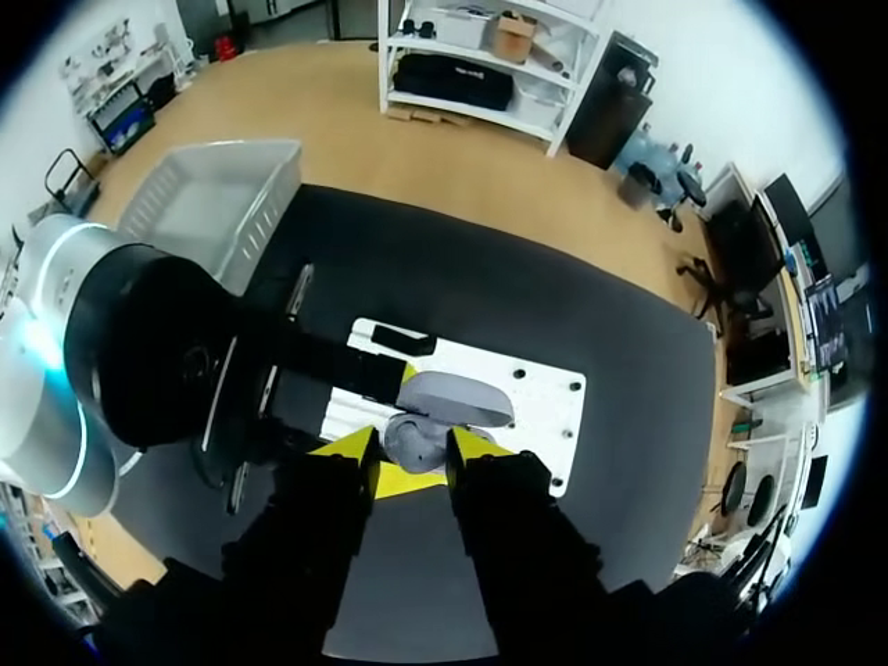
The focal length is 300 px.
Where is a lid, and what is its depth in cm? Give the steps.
Location: (458, 400)
Opposite edges: (401, 386), (514, 417)
Span in pixels = sqrt((514 - 401)^2 + (417 - 386)^2) = 117 px
Real span: about 4.6 cm
Distance from the camera = focal length * real span / span in pixels = 300 * 4.6 / 117 = 11.8 cm
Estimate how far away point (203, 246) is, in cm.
35.8
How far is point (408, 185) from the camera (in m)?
1.373
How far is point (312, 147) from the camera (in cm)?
142.7
